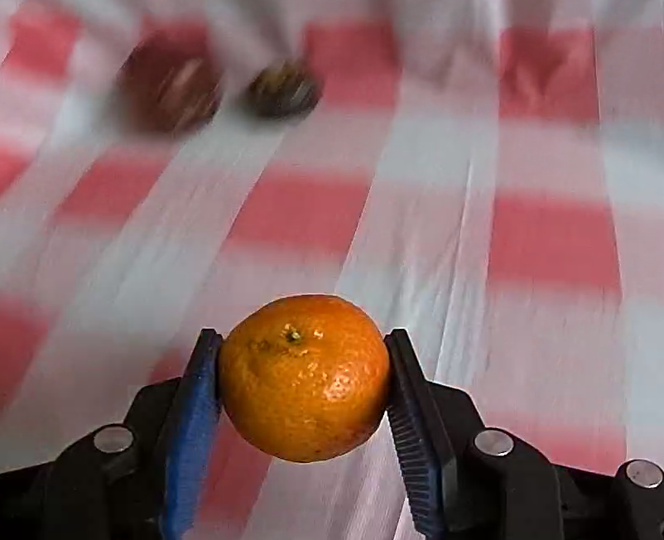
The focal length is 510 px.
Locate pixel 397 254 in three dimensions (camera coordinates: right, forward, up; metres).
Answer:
(0.026, 0.200, 0.006)

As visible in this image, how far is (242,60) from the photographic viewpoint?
0.930 ft

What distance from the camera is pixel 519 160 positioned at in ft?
0.747

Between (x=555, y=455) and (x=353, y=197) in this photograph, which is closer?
(x=555, y=455)

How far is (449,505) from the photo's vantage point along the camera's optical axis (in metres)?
0.070

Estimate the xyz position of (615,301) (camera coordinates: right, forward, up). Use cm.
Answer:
(10.6, 17.1, -1.4)

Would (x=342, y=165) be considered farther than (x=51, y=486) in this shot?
Yes

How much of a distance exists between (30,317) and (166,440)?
0.524 ft

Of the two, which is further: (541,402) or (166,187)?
(166,187)

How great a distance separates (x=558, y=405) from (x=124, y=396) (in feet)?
0.485

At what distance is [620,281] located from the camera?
176 mm

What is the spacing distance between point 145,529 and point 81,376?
0.132 meters

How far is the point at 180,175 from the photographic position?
251 mm

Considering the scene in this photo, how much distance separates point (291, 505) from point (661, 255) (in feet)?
0.556

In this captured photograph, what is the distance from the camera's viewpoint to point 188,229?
0.224 metres

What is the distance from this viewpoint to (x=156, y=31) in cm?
28.2

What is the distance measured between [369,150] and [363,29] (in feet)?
0.236

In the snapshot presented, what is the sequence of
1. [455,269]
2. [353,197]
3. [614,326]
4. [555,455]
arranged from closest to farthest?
[555,455] → [614,326] → [455,269] → [353,197]

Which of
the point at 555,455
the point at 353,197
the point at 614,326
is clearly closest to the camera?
the point at 555,455

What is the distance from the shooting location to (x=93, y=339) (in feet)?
0.616

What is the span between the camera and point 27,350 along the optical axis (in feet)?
0.610

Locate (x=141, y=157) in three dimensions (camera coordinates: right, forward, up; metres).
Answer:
(-0.106, 0.267, 0.062)

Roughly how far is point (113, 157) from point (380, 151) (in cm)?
15.3
